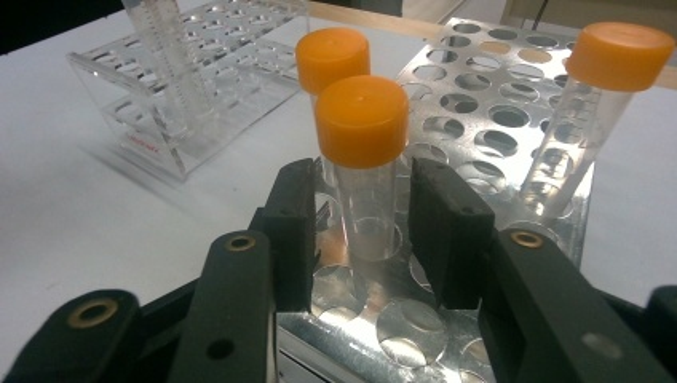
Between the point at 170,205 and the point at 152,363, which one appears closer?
the point at 152,363

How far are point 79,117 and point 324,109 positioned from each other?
32.0 centimetres

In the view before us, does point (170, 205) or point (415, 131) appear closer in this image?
point (415, 131)

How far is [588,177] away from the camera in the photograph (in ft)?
0.441

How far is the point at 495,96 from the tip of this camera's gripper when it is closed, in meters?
0.109

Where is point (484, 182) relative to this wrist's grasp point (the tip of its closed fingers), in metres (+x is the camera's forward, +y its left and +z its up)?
(0.020, -0.047, 0.012)

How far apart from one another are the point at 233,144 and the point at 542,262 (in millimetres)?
242

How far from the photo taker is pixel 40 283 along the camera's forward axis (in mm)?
190

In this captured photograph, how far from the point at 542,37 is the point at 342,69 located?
0.194 m

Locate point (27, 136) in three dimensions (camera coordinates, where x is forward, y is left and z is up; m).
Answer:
(0.282, 0.254, 0.046)

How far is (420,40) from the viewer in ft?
1.280

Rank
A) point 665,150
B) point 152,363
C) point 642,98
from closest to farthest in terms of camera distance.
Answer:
point 152,363 → point 665,150 → point 642,98

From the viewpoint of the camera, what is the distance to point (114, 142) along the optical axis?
0.275 meters

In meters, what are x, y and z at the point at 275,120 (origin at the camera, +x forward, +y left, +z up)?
(0.289, 0.051, 0.060)

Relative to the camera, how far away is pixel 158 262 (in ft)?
0.649

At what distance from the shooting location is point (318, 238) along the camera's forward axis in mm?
107

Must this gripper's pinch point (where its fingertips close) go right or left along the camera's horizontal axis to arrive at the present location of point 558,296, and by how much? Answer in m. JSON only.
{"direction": "right", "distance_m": 0.027}

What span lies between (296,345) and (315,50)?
0.275 feet

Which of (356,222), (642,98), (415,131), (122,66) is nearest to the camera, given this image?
(356,222)

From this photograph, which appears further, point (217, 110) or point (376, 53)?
point (376, 53)

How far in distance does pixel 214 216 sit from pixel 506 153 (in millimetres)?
170

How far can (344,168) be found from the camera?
78 millimetres

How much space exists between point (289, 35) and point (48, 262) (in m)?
0.254

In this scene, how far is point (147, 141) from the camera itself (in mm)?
234

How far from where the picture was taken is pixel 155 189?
238 millimetres

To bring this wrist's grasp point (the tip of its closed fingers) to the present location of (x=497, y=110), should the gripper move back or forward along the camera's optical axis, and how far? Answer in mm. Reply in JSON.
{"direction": "forward", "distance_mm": 53}

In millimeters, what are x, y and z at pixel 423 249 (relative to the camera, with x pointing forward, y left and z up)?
(91, -23, -15)
